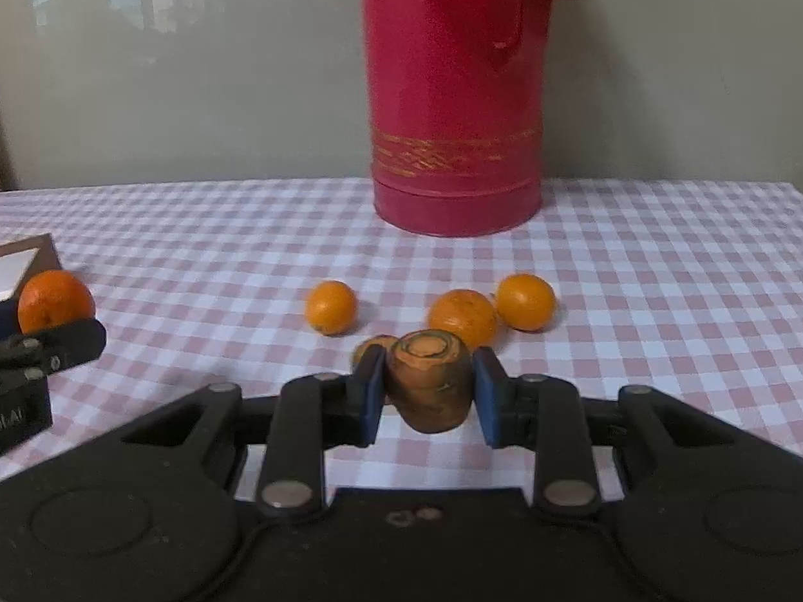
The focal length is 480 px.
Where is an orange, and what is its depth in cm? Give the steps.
Location: (525, 301)
Opposite edges: (525, 273), (525, 331)
Size in pixels = 331 − 273 = 58 px
True size ≈ 3.3 cm
Distance from the camera = focal length × true size ÷ size in pixels = 480 × 3.3 ÷ 58 = 27.3 cm
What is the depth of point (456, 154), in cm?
35.4
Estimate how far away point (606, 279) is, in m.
0.32
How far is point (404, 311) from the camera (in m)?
0.30
